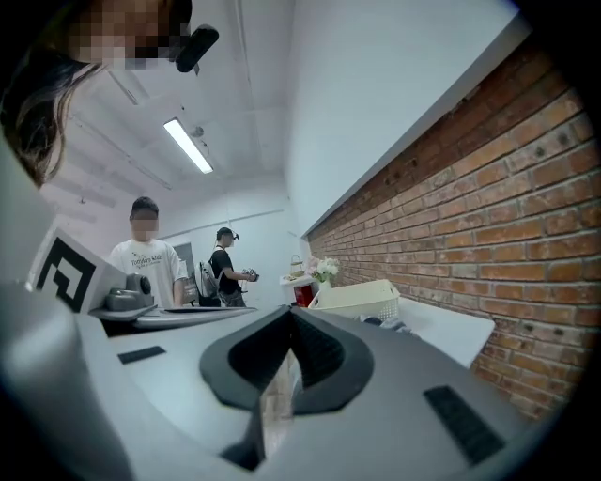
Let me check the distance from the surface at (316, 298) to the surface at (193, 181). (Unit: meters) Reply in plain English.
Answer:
About 3.81 metres apart.
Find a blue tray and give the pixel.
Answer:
I don't see a blue tray.
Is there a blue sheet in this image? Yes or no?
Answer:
No.
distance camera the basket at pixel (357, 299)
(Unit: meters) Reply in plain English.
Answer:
Maybe 0.68 metres.
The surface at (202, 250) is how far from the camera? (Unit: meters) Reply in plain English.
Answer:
Roughly 2.81 metres from the viewpoint.
